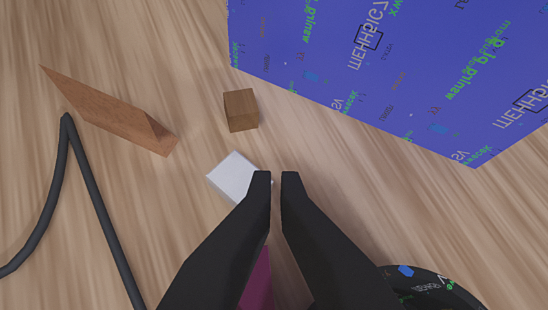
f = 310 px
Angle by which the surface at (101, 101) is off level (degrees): 90°
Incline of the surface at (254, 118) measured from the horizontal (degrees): 90°
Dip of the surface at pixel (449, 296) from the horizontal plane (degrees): 89°
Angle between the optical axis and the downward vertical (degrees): 28°
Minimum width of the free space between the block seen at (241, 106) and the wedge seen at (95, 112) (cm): 3.7 cm
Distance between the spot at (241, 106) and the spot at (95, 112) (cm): 9.5 cm
